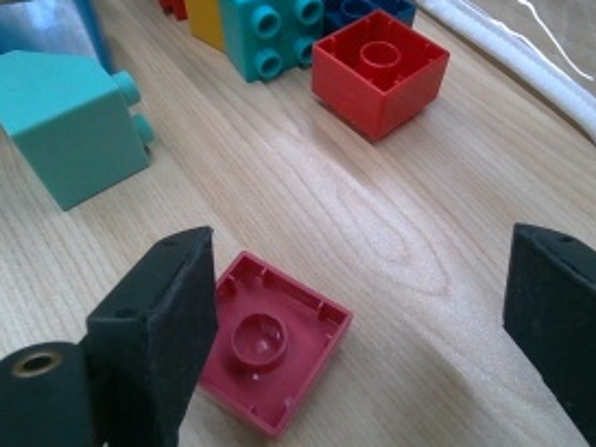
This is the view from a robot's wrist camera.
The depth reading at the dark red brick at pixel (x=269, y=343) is 0.114 metres.
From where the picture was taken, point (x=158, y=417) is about 0.065 metres away.
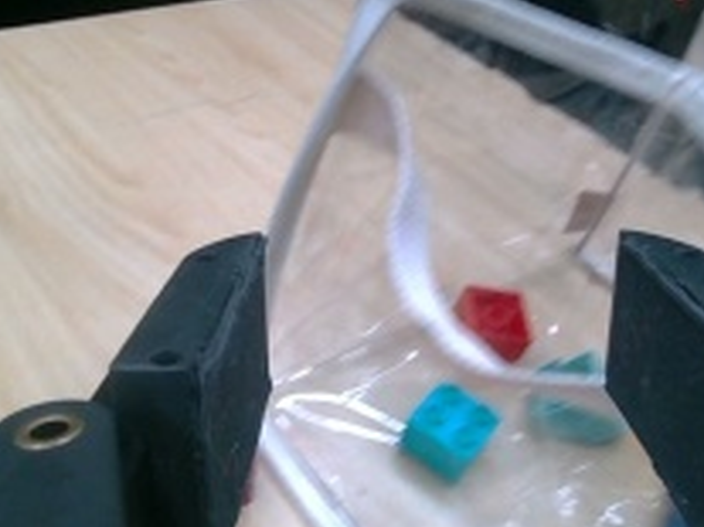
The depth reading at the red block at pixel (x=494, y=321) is 0.368 metres.
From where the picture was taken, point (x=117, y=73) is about 0.536 metres away.
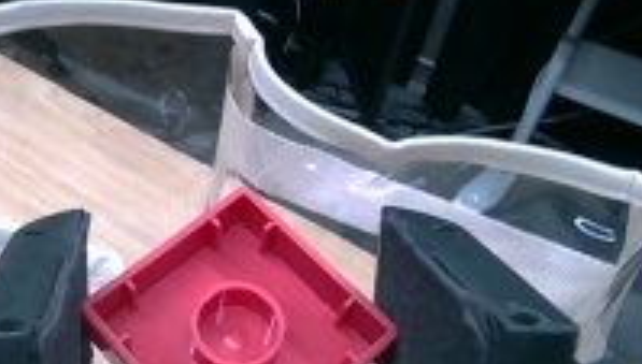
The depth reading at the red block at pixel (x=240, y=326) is 0.091 metres.
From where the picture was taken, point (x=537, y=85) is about 1.873 metres away.
